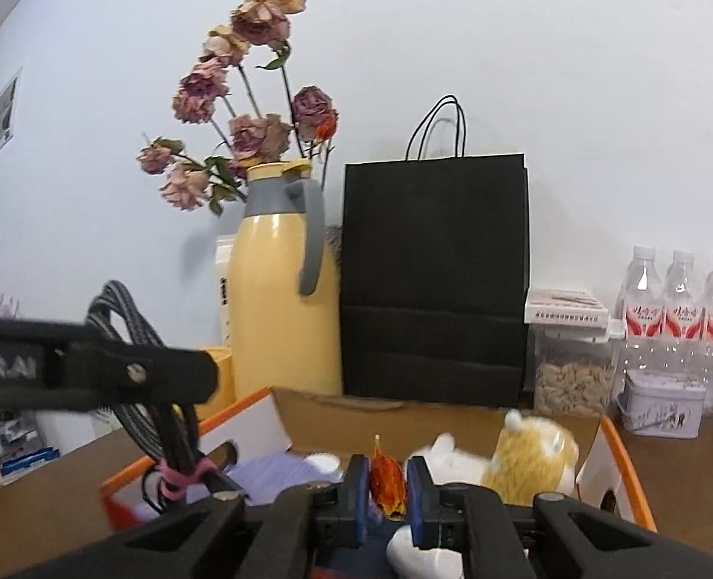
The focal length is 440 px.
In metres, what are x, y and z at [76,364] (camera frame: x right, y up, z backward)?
(-0.072, -0.016, -0.093)

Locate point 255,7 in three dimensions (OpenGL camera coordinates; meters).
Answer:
(-0.114, 0.315, -0.397)

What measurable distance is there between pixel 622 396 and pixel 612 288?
16.6cm

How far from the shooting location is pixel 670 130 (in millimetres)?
484

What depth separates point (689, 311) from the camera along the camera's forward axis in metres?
0.456

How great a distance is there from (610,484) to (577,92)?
547mm

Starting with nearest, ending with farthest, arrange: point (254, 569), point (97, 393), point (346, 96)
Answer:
1. point (254, 569)
2. point (97, 393)
3. point (346, 96)

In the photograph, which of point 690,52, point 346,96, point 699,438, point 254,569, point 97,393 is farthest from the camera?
point 346,96

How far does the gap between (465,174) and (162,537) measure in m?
0.522

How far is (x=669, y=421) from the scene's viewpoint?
403 millimetres

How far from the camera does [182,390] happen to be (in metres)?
0.125

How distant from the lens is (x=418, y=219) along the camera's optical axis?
56.0cm

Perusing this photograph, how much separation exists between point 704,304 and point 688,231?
10.9 centimetres

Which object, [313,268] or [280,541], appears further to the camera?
[313,268]

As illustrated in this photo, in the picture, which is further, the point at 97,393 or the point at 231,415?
the point at 231,415

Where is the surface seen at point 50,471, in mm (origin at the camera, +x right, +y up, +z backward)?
(-353, -184, -369)

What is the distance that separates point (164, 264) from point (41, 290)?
2.462ft

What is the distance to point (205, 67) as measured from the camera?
0.504m

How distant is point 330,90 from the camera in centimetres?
70.9

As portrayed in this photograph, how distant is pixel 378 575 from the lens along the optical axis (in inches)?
8.49

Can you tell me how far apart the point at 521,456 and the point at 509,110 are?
1.744 ft

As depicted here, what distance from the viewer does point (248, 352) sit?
1.639 ft

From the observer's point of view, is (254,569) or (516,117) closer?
(254,569)
